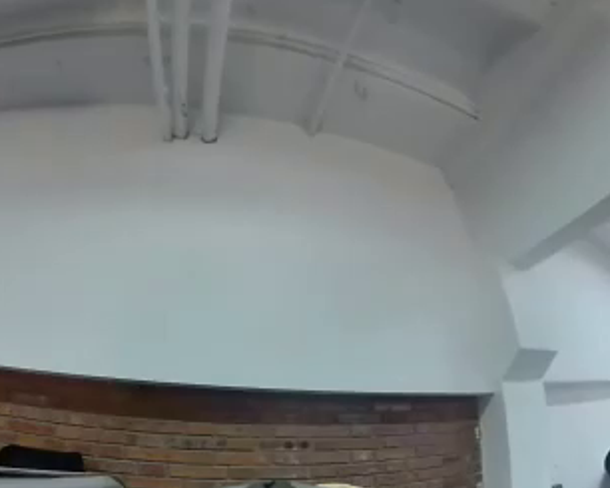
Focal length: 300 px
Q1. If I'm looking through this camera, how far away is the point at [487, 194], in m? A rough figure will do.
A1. approximately 1.90 m

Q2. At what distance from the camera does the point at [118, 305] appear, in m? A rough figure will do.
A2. approximately 1.06 m

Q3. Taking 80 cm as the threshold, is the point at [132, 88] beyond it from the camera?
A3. yes

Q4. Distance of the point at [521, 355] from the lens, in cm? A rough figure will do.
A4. approximately 135 cm

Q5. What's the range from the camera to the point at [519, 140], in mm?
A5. approximately 1700 mm

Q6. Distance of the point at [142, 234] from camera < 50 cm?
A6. no

